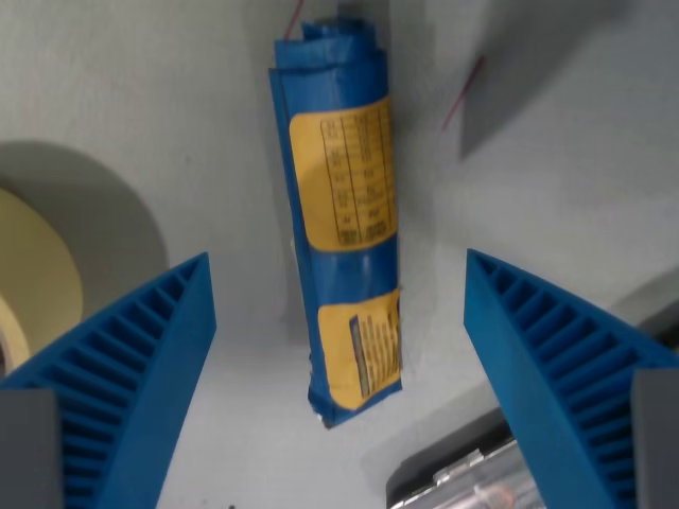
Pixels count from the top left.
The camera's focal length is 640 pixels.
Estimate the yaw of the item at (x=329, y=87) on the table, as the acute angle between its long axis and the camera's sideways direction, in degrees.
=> 85
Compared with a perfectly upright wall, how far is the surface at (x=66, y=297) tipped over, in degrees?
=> 1
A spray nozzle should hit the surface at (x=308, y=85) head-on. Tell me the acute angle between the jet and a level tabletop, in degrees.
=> 69
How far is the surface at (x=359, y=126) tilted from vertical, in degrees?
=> 75
